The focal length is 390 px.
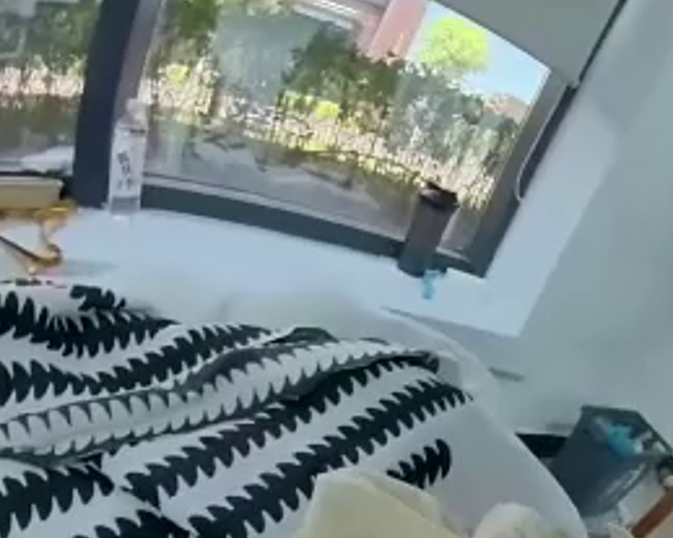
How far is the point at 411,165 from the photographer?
1.016 m

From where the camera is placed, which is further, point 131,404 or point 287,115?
point 287,115

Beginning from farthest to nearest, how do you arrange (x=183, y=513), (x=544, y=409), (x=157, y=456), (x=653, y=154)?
1. (x=544, y=409)
2. (x=653, y=154)
3. (x=157, y=456)
4. (x=183, y=513)

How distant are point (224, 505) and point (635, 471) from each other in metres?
0.930

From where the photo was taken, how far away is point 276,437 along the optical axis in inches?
13.53

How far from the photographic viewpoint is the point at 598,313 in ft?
2.545

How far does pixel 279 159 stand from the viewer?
3.303 ft

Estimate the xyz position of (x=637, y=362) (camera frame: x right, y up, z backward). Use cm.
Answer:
(80.7, -20.3, -84.2)

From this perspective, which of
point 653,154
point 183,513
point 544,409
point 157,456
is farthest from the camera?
point 544,409

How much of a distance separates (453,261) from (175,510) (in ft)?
2.915

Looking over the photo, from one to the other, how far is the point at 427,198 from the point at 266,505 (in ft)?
2.452

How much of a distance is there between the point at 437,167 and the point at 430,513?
2.963 feet

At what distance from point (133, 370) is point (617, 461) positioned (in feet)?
3.008

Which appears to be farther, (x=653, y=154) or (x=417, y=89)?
(x=417, y=89)

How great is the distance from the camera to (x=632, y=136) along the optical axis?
63.0 centimetres

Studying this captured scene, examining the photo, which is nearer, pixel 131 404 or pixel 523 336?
pixel 131 404

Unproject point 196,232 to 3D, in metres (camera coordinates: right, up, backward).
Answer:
(-0.280, 0.080, -0.864)

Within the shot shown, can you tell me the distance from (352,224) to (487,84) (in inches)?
18.21

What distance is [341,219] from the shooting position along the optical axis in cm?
101.1

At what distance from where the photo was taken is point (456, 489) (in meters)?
0.344

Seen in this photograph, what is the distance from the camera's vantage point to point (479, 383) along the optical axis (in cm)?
53.8

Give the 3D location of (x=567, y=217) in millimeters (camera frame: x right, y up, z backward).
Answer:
(448, 135, -734)

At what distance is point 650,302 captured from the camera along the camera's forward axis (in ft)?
2.520
